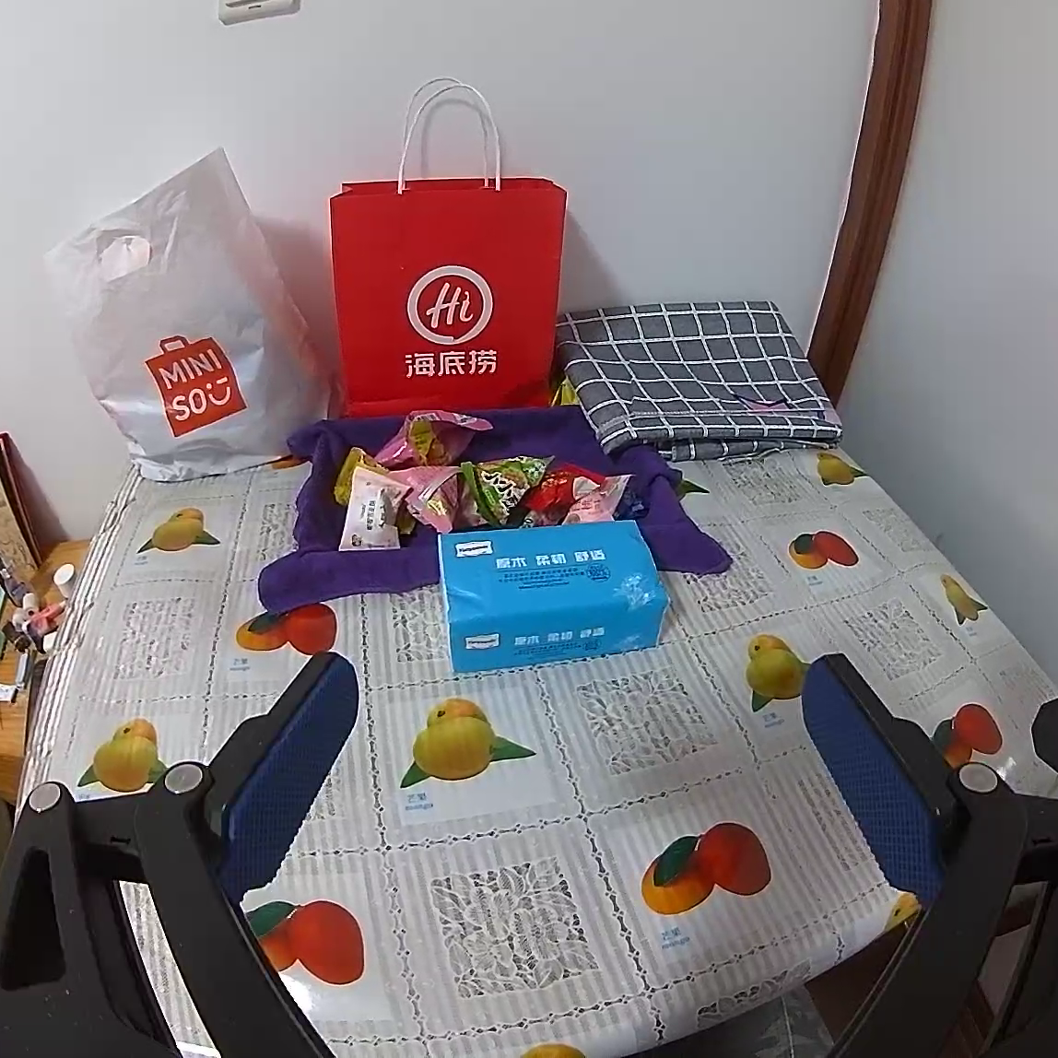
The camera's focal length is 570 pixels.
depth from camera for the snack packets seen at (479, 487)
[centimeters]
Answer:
45.3 cm
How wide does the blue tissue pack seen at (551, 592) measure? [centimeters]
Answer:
10.2 cm
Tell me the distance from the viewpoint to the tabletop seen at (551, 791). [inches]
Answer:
12.6 in
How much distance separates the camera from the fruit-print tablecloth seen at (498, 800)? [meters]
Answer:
0.311 m
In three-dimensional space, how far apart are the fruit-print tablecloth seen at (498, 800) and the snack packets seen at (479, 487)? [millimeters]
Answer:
242 mm
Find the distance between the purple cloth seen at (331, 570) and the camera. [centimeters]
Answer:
41.1 cm
